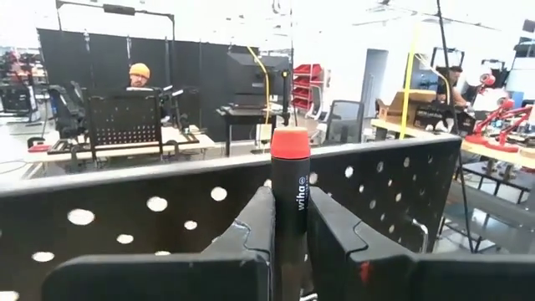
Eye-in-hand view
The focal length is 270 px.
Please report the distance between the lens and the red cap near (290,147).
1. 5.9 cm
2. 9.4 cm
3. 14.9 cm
2
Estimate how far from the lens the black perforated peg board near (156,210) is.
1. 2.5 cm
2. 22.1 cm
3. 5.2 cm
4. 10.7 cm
4
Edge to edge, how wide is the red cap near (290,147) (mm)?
13 mm
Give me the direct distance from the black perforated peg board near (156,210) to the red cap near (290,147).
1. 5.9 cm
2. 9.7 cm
1
